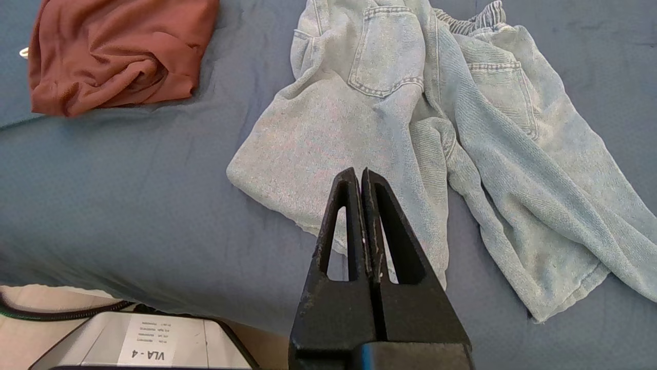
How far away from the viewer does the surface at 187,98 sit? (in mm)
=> 460 mm
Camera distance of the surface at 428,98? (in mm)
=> 422 mm
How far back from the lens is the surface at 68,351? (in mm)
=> 579 mm
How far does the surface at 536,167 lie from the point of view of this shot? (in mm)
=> 359 mm
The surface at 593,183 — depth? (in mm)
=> 372 mm
